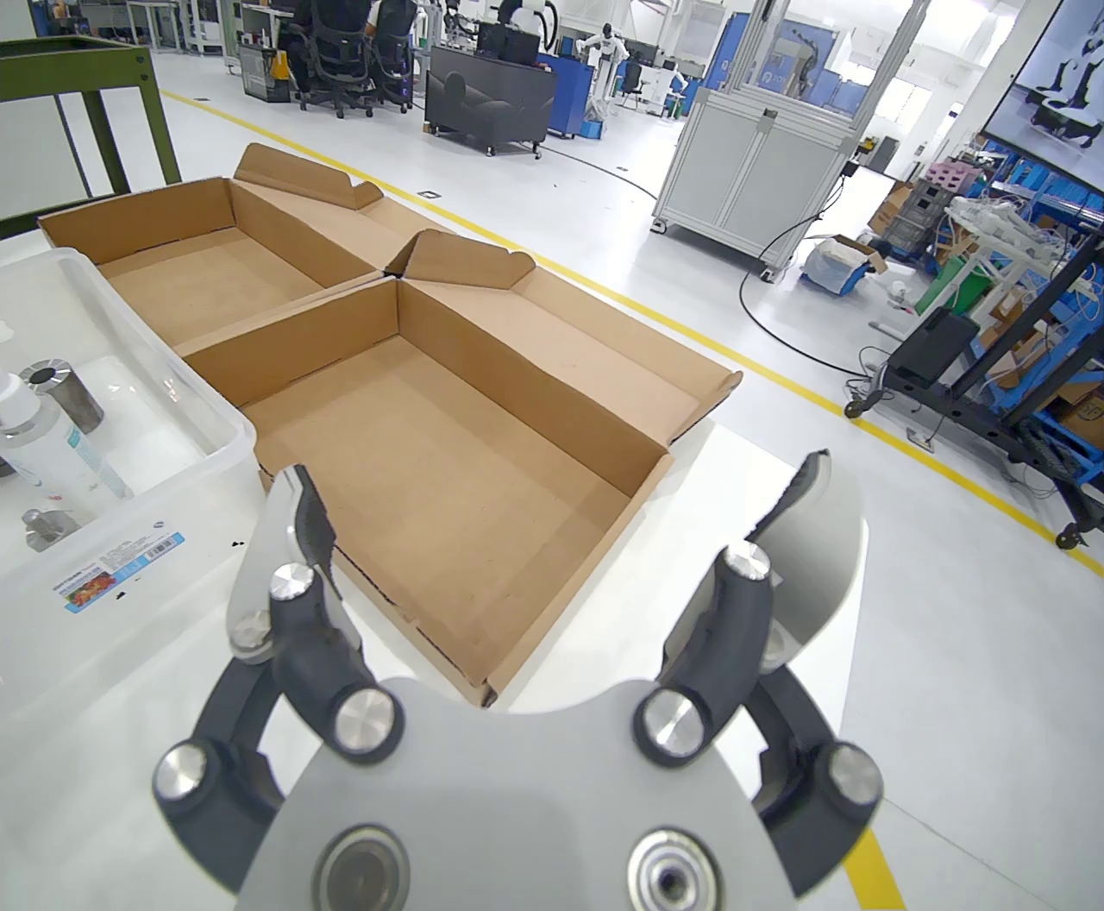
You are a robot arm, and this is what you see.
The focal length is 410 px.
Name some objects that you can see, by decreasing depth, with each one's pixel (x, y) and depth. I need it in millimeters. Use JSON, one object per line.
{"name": "black office chair", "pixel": [630, 81], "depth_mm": 5981}
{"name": "black office chair", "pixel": [391, 51], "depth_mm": 3699}
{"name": "black office chair", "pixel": [338, 59], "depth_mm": 3382}
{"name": "open cardboard box", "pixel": [195, 260], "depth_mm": 490}
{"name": "open cardboard box", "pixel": [475, 430], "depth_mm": 396}
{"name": "small metal part", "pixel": [748, 560], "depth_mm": 82}
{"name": "small metal part", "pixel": [252, 631], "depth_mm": 79}
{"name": "small metal part", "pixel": [182, 769], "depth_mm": 61}
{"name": "small metal part", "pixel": [855, 775], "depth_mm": 61}
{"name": "small metal part", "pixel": [366, 719], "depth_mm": 56}

